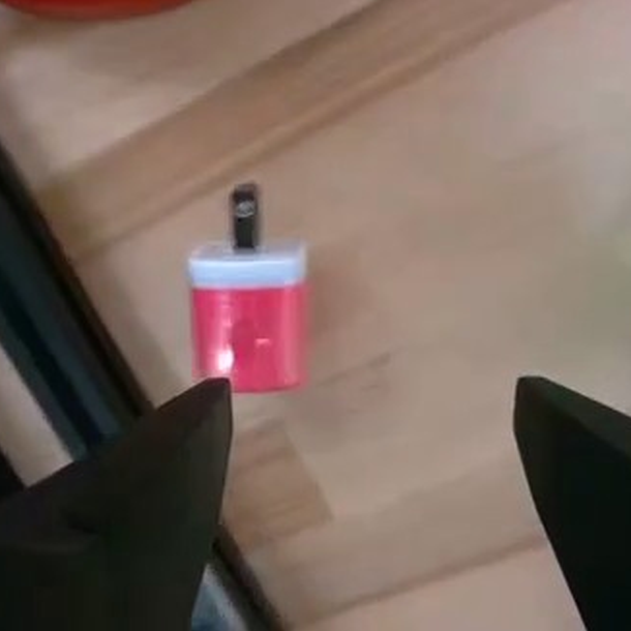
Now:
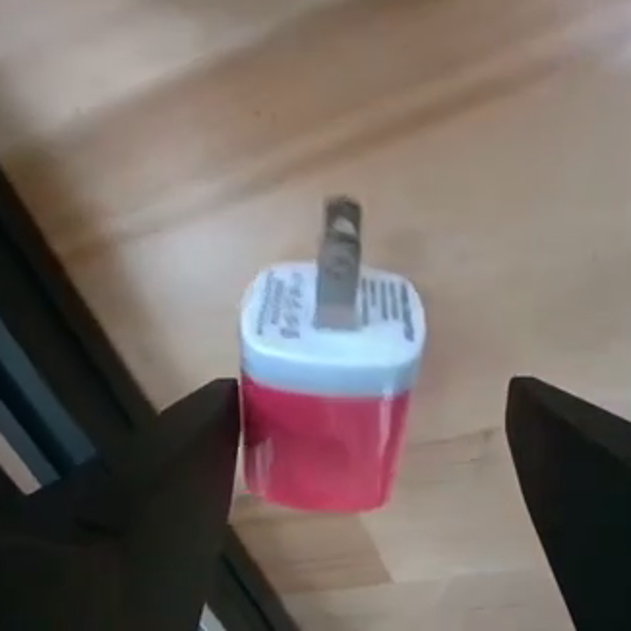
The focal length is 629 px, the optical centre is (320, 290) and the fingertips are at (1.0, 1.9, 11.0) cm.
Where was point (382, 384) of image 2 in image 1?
[284, 278]
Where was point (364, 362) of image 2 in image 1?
[269, 263]
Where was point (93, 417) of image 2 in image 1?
[108, 388]
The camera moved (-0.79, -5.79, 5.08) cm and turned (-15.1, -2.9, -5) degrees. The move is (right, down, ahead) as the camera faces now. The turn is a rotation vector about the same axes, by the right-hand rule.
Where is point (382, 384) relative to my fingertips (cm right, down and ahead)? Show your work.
Same point in image 1: (284, 278)
Lens distortion: small
Without the rotation = (284, 278) rotated by (15.1, 2.9, 5) degrees = (324, 106)
Shift in y = 106 - 384 = -278 px
Pixels from centre = 106 - 290 = -184 px
Depth = (focal length · move down - pixels from centre · move ahead) / shift = (629 · (-5.79) - (-184) · 5.08) / (-278) = (-3641.91 - (-934.72)) / (-278) = -2707.19 / (-278) = 9.7 cm
Right of the camera = (x - centre x) · depth / focal length = (382 - 320) · 9.7 / 629 = 1.0 cm
Down from the camera = (y - centre y) · depth / focal length = (384 - 290) · 9.7 / 629 = 1.4 cm
From the fingertips = (right, down, depth) - fingertips = (1.0, 1.4, 9.7) - (1.0, 1.9, 11.0) = (0.0, -0.5, -1.3) cm
Is that point where the fingertips would close? yes
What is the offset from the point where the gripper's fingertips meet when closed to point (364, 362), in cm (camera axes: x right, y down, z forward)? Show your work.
Same point in image 1: (269, 263)
Lens distortion: small
Without the rotation = (269, 263) rotated by (15.1, 2.9, 5) degrees = (310, 88)
Shift in y = 88 - 362 = -274 px
Pixels from centre = 88 - 290 = -202 px
Depth = (focal length · move down - pixels from centre · move ahead) / shift = (629 · (-5.79) - (-202) · 5.08) / (-274) = (-3641.91 - (-1026.16)) / (-274) = -2615.75 / (-274) = 9.5 cm
Right of the camera = (x - centre x) · depth / focal length = (364 - 320) · 9.5 / 629 = 0.7 cm
Down from the camera = (y - centre y) · depth / focal length = (362 - 290) · 9.5 / 629 = 1.1 cm
From the fingertips = (right, down, depth) - fingertips = (0.7, 1.1, 9.5) - (1.0, 1.9, 11.0) = (-0.3, -0.8, -1.5) cm
Is that point where the fingertips would close? maybe
